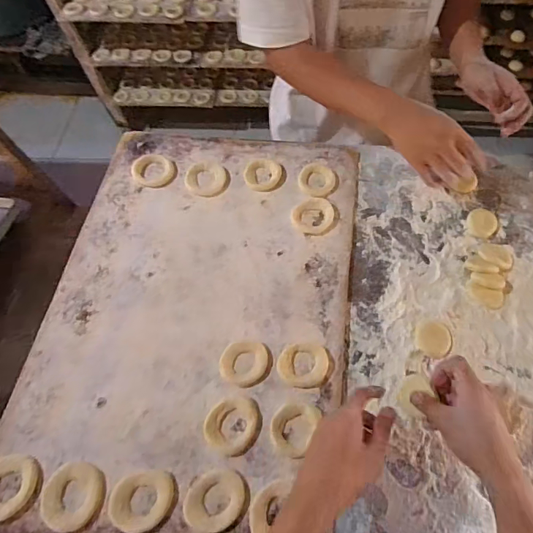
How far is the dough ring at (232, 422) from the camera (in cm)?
54.5
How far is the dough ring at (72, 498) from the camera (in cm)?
49.9
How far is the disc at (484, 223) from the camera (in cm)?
69.2
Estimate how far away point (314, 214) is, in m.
0.68
